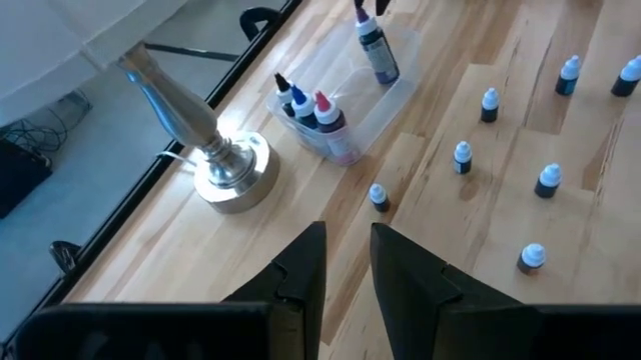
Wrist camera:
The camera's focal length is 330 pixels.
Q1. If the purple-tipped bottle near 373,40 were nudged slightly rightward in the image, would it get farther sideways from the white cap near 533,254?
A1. No.

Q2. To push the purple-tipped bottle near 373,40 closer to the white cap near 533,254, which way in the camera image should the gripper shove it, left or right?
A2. Right.

